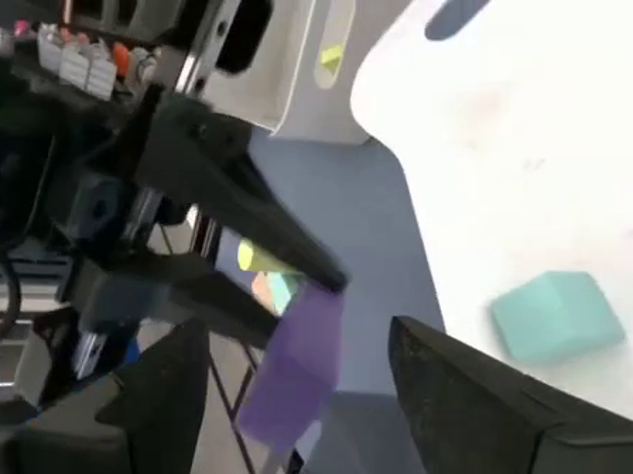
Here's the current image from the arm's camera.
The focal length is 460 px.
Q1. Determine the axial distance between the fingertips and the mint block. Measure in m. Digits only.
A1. 0.062

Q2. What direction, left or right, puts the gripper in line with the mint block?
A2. right

